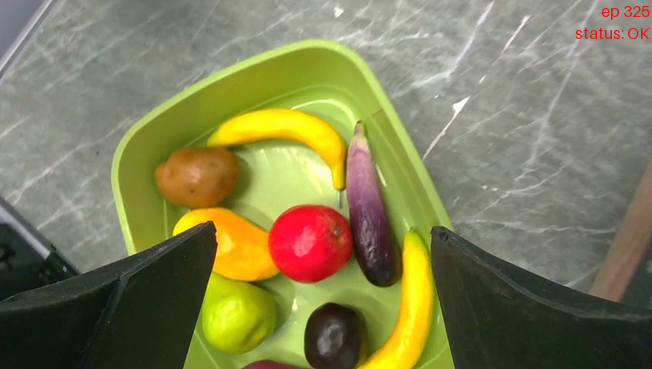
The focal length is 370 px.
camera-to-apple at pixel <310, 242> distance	33 centimetres
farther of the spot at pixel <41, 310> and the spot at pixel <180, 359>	the spot at pixel <180, 359>
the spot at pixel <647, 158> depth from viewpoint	36 centimetres
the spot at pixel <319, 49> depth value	34 centimetres
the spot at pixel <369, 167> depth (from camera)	37 centimetres
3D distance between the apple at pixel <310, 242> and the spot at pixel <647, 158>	35 centimetres
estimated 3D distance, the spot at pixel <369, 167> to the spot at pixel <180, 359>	28 centimetres
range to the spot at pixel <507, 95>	39 centimetres
